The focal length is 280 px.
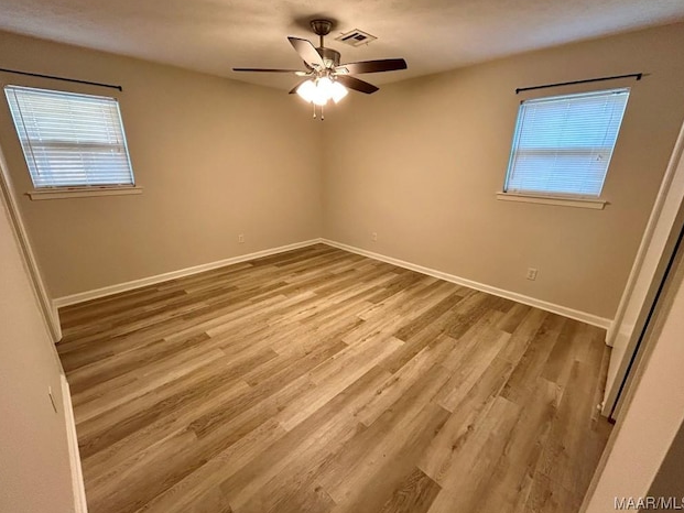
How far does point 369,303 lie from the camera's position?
3.03m

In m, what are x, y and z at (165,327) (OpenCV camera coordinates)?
(-1.60, 0.64, 2.54)

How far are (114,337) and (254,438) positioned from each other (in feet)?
5.64

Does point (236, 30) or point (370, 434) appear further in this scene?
point (236, 30)

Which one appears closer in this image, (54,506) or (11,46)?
(54,506)

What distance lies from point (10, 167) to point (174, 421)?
2.74 m

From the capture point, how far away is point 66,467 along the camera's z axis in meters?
1.17

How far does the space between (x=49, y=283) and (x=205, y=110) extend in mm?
2489

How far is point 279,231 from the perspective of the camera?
4.60 metres

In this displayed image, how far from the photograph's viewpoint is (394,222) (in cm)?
407

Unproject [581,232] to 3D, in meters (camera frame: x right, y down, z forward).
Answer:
(2.22, -0.22, 2.61)

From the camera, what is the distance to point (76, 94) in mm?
2647

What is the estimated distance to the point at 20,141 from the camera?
2.46 m

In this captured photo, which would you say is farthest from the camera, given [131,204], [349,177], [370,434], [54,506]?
[349,177]

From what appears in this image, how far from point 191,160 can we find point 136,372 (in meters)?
2.52

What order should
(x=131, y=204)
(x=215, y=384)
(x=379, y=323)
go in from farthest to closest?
(x=131, y=204)
(x=379, y=323)
(x=215, y=384)

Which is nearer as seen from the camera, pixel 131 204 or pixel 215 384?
pixel 215 384

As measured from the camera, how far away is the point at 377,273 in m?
3.85

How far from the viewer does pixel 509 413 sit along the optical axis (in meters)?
1.71

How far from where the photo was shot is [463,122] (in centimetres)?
313

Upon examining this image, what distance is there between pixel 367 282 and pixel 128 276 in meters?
2.83

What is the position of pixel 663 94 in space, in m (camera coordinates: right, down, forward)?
(2.40, -1.21, 2.08)

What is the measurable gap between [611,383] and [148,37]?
4.25 meters
